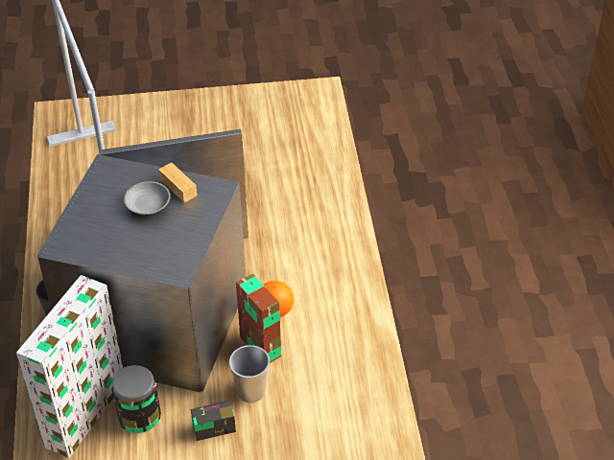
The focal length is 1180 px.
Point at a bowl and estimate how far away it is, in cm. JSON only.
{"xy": [147, 197], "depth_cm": 220.9}
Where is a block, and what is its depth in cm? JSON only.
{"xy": [177, 182], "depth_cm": 220.3}
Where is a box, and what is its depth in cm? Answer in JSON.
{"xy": [72, 365], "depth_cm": 207.1}
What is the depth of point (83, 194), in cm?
222.3
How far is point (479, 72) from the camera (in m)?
4.25
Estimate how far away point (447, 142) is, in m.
4.00
